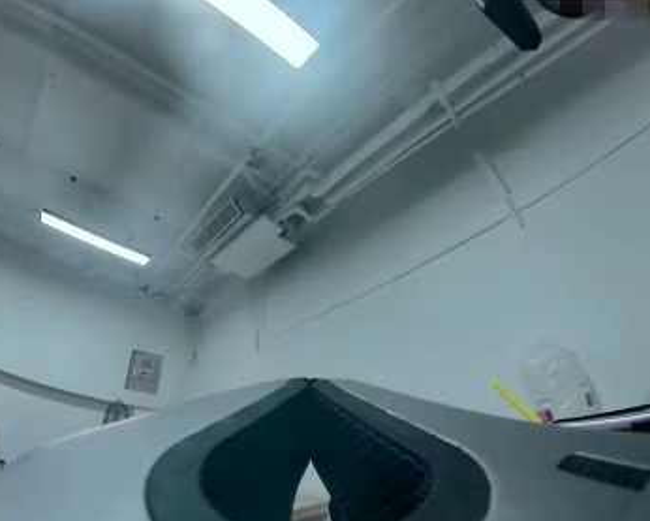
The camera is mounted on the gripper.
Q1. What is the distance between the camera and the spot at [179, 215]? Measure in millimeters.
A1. It's roughly 3140 millimeters from the lens.

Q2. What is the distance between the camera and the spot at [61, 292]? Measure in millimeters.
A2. It's roughly 3058 millimeters from the lens.

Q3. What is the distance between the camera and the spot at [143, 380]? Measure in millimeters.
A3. It's roughly 3546 millimeters from the lens.

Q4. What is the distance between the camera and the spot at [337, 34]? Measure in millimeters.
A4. It's roughly 1889 millimeters from the lens.

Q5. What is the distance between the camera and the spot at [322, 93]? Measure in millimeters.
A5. It's roughly 2286 millimeters from the lens.

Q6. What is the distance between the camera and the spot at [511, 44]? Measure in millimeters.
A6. It's roughly 1190 millimeters from the lens.

